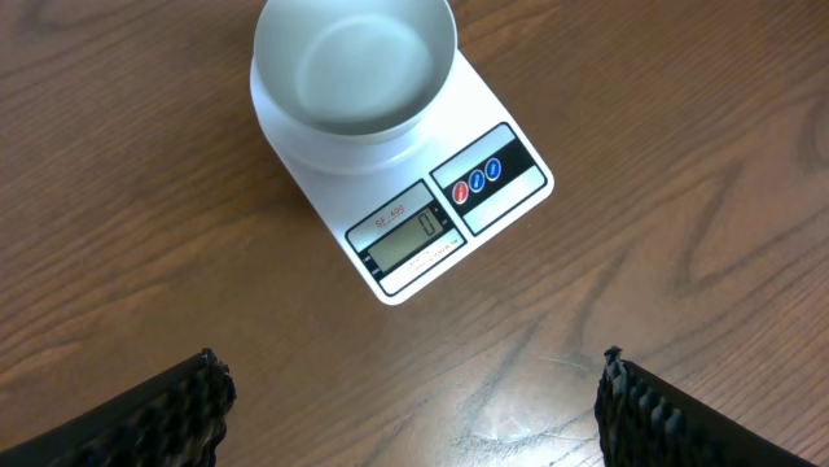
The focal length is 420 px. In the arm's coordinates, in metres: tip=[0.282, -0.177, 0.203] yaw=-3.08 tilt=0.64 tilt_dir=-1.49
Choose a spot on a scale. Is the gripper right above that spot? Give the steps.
Scale: at (416, 195)
Spot straight below the gripper: (419, 333)
Gap right in the image: about -0.003 m
Gap up in the image: about 0.095 m
Image right, in the arm's axes = (cos(yaw), sin(yaw)) = (cos(-3.08), sin(-3.08)) = (-0.998, -0.062)
Image up, in the arm's axes = (-sin(yaw), cos(yaw)) = (0.062, -0.998)
Move = gap right * image right + gap up * image up = -0.003 * (-0.998, -0.062) + 0.095 * (0.062, -0.998) = (0.009, -0.095) m
Target = tip + move = (0.282, -0.177) + (0.009, -0.095) = (0.291, -0.272) m
Distance to move = sqrt(0.009^2 + (-0.095)^2) = 0.095 m
Lined up (within 0.02 m)? 0.095 >= 0.02, so no
